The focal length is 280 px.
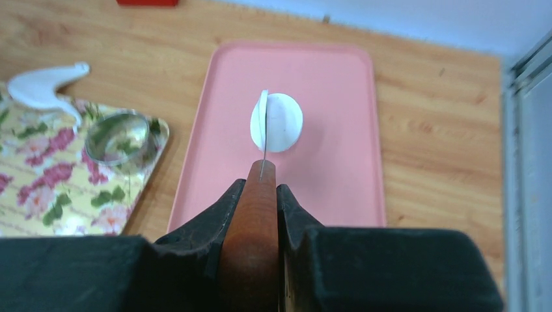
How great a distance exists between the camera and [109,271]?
0.036 m

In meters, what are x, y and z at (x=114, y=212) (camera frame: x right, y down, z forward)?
(-0.172, 0.063, 0.301)

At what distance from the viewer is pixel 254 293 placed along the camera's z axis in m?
0.080

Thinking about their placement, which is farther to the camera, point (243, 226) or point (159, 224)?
point (159, 224)

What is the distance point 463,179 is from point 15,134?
1.789 feet

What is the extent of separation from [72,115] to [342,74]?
35.3 cm

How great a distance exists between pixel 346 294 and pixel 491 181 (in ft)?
1.186

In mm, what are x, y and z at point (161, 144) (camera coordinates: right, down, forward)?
(-131, -12, 328)

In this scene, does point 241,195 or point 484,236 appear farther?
point 484,236

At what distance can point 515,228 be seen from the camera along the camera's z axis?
303 mm

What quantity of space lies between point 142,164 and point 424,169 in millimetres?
324

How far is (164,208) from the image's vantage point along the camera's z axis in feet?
1.005

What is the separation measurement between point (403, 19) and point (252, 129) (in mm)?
297

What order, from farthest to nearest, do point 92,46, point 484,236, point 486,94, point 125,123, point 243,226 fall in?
point 92,46, point 486,94, point 125,123, point 484,236, point 243,226

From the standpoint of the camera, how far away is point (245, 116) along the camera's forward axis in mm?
355

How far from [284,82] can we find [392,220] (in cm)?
21.8

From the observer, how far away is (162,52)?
414 mm

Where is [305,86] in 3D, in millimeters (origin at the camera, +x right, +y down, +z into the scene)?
(43, -92, 374)

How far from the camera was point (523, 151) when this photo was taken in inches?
14.04

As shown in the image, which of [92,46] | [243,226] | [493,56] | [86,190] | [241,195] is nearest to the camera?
[243,226]

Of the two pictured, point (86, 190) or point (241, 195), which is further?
point (86, 190)

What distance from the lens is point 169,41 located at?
42.3cm

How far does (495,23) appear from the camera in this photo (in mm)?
374
